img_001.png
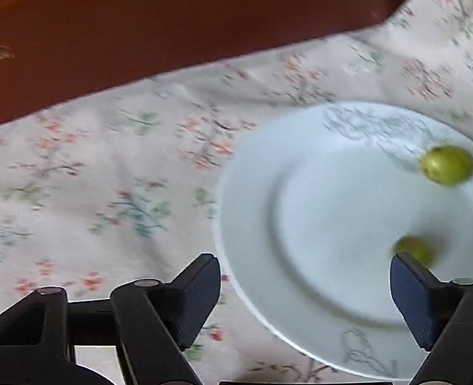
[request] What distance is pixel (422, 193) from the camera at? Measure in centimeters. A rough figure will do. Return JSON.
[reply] {"result_cm": 28}
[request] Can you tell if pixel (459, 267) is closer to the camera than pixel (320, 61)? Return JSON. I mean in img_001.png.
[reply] {"result": true}
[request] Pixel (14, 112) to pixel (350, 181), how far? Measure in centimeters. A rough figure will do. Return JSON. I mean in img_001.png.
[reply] {"result_cm": 25}
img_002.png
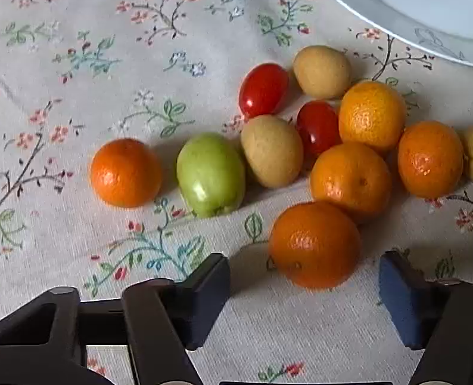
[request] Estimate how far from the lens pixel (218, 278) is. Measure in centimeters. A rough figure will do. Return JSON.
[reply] {"result_cm": 14}
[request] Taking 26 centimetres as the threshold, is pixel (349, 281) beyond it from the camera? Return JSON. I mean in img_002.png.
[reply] {"result": false}
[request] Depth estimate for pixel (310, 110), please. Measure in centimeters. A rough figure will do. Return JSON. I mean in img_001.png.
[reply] {"result_cm": 31}
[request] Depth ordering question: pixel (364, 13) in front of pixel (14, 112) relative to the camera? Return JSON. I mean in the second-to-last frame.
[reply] {"result": false}
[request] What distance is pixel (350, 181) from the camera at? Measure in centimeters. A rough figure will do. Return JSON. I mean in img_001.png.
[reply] {"result_cm": 28}
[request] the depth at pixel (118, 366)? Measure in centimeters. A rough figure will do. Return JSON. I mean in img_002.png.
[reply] {"result_cm": 15}
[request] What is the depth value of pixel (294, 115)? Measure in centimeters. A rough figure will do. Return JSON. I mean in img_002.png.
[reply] {"result_cm": 21}
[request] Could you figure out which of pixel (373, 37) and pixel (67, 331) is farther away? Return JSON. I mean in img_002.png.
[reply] {"result": "pixel (373, 37)"}
